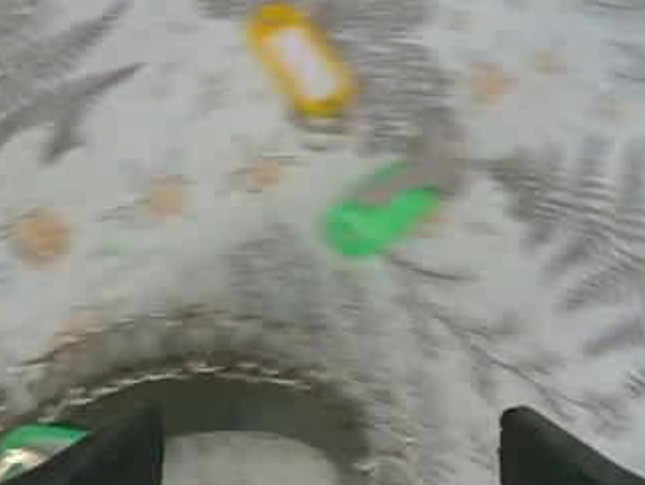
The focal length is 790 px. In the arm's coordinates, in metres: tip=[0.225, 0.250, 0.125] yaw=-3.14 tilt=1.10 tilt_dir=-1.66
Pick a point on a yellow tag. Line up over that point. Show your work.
Yellow tag: pixel (289, 43)
Going straight down, the gripper lands at: (274, 457)
Error right in the image ~ 0.002 m
Error up in the image ~ 0.146 m
Image right, in the arm's axes = (cos(yaw), sin(yaw)) = (cos(-3.14), sin(-3.14)) = (-1.000, -0.002)
Image up, in the arm's axes = (-sin(yaw), cos(yaw)) = (0.002, -1.000)
Move = error right * image right + error up * image up = 0.002 * (-1.000, -0.002) + 0.146 * (0.002, -1.000) = (-0.002, -0.146) m
New position = tip + move = (0.225, 0.250) + (-0.002, -0.146) = (0.223, 0.104) m
Length of the move = sqrt((-0.002)**2 + (-0.146)**2) = 0.146 m
Lined up already (within 0.02 m)? 0.146 >= 0.02, so no
